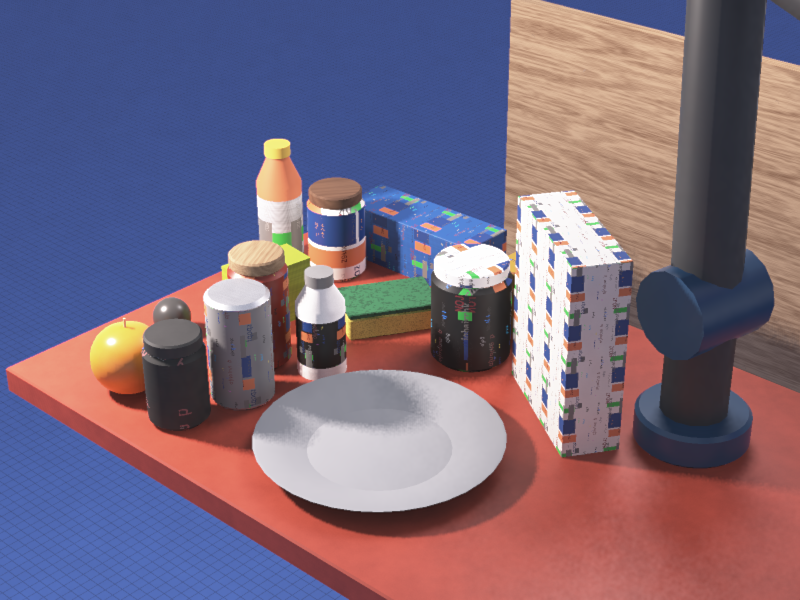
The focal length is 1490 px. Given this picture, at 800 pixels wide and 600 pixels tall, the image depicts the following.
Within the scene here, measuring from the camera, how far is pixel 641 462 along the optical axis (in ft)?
4.68

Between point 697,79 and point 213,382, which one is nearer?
point 697,79

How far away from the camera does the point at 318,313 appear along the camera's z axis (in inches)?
59.95

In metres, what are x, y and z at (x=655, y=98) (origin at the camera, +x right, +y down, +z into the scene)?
(0.334, -0.264, 1.945)

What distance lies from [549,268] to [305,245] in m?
0.51

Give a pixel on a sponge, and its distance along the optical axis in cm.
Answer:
(387, 307), 163.5 cm

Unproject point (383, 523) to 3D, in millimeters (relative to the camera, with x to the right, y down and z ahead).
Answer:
(-15, 202, 1345)

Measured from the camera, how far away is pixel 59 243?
3540 millimetres

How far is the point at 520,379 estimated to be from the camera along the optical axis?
1542 millimetres

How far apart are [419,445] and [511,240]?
2.679 ft

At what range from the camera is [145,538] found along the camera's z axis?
2.54 meters

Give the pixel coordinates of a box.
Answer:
(571, 321)

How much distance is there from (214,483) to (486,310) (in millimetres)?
338

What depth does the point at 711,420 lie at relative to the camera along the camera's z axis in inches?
55.85

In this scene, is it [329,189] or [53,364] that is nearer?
[53,364]

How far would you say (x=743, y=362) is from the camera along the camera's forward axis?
78.78 inches

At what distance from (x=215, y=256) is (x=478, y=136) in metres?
0.98

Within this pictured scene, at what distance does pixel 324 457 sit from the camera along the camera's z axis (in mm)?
1431

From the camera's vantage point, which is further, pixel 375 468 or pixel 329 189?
pixel 329 189
